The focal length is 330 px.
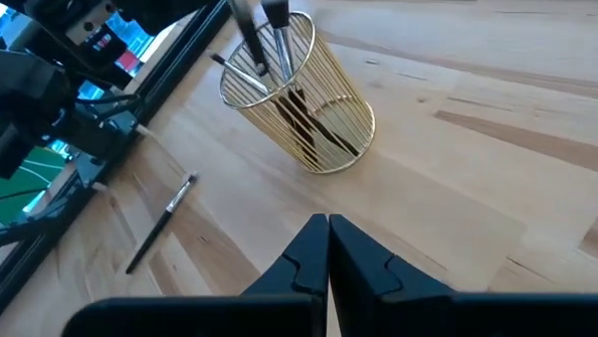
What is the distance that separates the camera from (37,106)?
40.3 cm

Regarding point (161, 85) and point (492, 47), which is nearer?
point (492, 47)

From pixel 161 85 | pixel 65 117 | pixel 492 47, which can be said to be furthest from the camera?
pixel 161 85

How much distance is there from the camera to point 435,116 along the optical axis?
0.246 metres

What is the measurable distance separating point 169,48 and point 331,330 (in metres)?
0.508

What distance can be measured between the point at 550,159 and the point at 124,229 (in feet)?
1.436

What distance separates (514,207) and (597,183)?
41 millimetres

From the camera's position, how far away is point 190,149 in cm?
41.2

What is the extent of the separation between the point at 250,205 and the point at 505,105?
0.724ft

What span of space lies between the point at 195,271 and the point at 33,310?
12.25 inches

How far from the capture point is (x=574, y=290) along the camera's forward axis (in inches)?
6.30

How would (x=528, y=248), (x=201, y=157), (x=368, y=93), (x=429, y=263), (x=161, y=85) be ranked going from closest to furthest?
(x=528, y=248), (x=429, y=263), (x=368, y=93), (x=201, y=157), (x=161, y=85)

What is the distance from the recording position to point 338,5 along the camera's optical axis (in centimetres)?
37.9

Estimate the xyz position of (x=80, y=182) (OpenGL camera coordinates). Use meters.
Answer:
(-0.333, -0.021, -0.499)

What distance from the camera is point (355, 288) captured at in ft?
0.239

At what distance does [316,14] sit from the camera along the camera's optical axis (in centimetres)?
39.5

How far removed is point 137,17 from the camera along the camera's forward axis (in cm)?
22.8

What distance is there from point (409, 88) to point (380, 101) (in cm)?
2.6

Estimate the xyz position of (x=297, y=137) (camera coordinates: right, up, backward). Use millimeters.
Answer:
(-1, 23, -238)

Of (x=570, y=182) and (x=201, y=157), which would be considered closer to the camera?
(x=570, y=182)

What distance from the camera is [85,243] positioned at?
1.472ft

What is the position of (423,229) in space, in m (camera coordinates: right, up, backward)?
(0.082, -0.040, -0.213)

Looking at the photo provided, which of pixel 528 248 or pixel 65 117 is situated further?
pixel 65 117
